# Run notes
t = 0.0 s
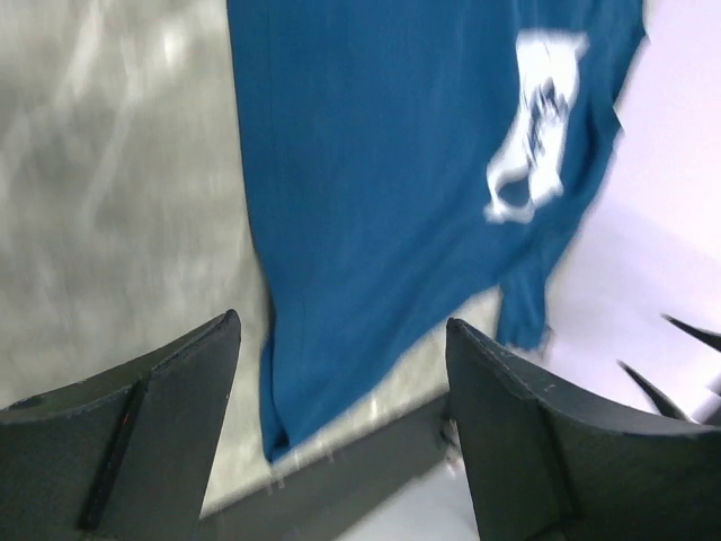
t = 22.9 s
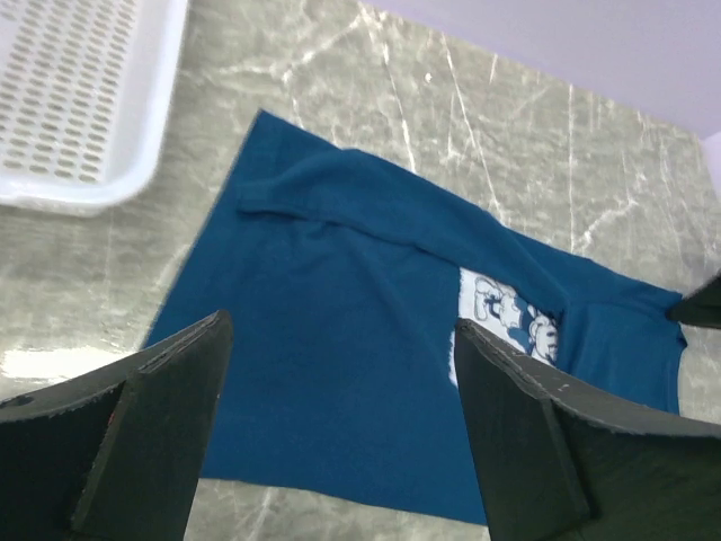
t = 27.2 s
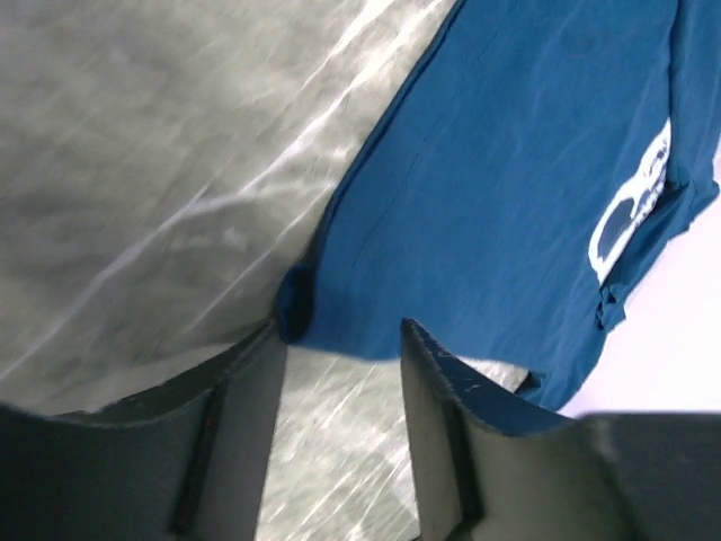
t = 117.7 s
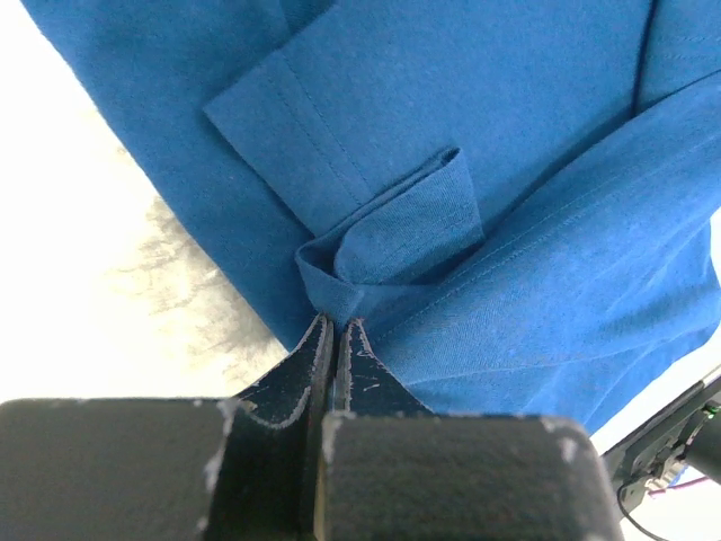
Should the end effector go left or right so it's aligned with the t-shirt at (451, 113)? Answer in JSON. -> {"answer": "right"}
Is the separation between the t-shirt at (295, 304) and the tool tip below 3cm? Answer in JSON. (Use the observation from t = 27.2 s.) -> {"answer": true}
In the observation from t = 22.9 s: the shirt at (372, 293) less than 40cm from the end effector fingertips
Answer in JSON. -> {"answer": true}
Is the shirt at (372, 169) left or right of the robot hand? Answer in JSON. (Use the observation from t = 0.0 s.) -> {"answer": "right"}
